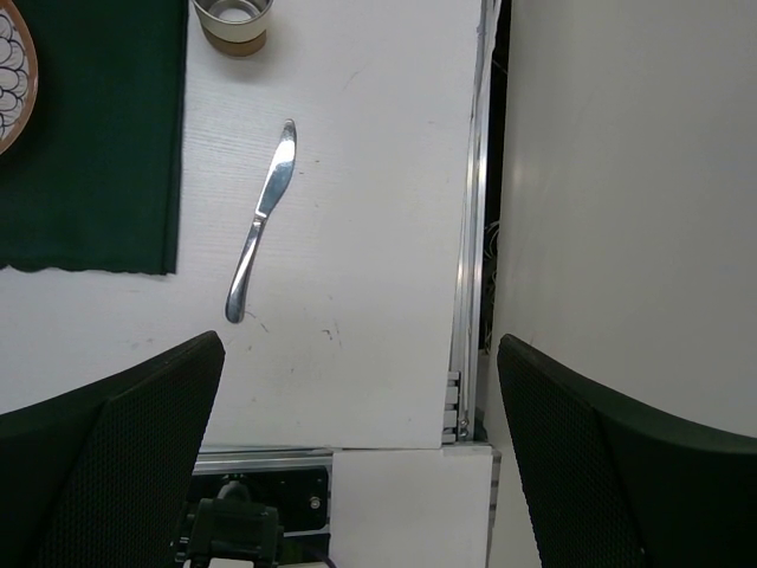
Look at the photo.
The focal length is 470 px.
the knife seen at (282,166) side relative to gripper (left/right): left
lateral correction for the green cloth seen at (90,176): left
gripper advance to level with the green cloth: 288 millimeters
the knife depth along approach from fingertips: 336 millimeters
